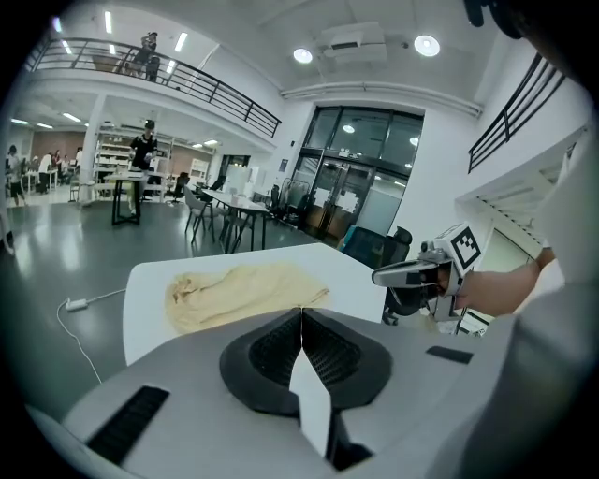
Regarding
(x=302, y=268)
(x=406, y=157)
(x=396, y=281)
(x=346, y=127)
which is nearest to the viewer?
(x=396, y=281)

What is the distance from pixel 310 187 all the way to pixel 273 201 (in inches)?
50.05

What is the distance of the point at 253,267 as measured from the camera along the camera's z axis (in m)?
0.488

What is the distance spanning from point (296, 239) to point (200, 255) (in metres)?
2.465

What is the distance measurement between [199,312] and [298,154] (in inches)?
211.10

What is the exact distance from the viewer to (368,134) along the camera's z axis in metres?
3.461

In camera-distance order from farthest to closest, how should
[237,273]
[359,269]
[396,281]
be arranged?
[359,269], [237,273], [396,281]

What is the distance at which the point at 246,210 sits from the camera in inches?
66.02

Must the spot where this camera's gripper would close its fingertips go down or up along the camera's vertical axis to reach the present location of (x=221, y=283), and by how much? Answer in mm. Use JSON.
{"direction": "down", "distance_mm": 69}

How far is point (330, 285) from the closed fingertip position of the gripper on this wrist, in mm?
517

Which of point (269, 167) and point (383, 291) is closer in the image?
point (383, 291)

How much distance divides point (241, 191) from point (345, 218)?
4184 mm

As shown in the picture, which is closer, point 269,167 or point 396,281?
point 396,281

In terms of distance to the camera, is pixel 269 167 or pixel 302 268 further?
pixel 269 167

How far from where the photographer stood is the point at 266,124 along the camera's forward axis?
429.7 centimetres

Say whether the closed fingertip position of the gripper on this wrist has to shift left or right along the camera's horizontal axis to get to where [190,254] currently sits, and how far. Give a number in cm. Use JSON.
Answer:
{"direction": "left", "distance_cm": 142.8}

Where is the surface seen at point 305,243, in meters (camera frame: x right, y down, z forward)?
(0.125, 0.124, 3.690)

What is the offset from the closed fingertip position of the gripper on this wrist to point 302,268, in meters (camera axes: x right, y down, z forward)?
(0.001, 0.086, 0.539)

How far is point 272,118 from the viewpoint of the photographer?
4.310 metres

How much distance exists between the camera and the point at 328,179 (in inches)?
163.96

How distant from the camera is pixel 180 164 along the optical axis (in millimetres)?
4595

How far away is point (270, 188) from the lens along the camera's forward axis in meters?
5.049

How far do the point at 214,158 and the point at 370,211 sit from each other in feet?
22.377

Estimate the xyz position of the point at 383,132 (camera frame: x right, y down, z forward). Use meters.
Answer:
(2.394, -3.106, 3.203)

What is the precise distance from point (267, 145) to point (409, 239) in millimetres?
5308

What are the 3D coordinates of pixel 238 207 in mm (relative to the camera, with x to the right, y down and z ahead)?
(-746, -379, 1591)

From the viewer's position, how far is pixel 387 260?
1.270 meters
